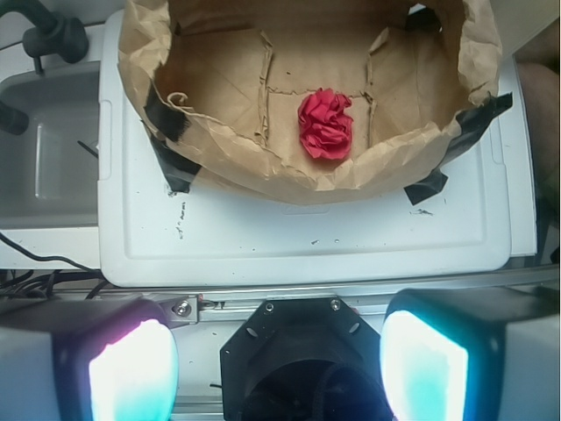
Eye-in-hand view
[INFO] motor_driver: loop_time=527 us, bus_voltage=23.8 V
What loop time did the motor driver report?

527 us

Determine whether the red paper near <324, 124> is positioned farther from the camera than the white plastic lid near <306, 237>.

No.

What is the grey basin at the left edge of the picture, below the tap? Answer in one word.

Sink

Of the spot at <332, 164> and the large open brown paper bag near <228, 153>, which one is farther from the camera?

The spot at <332, 164>.

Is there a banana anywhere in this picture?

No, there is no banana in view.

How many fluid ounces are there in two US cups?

Two US cups hold 16 US fluid ounces.

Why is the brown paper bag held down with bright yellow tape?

The tape on the bag is actually black, not yellow.

